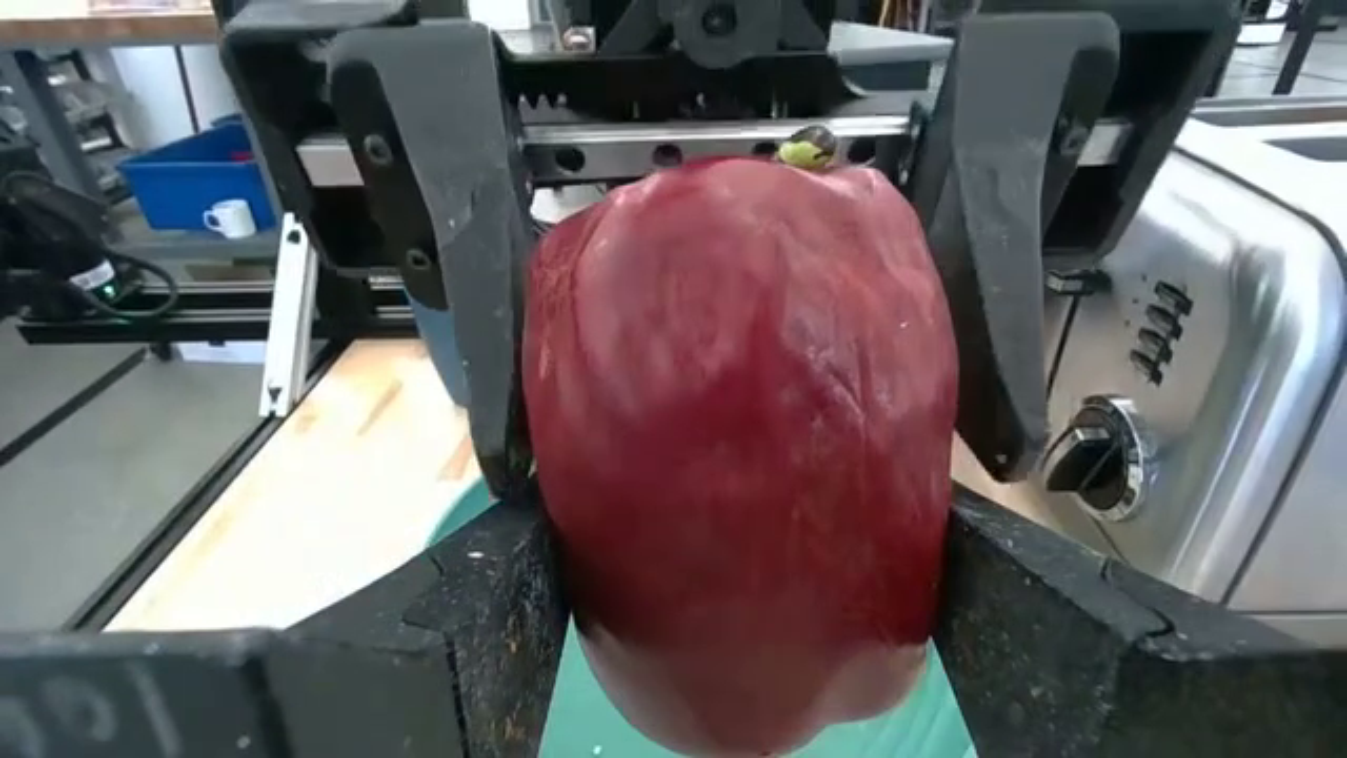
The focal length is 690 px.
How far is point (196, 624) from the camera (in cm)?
33.8
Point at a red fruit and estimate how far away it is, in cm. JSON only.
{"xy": [741, 371], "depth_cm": 7.5}
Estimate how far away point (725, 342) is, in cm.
7.5
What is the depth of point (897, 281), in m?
0.08
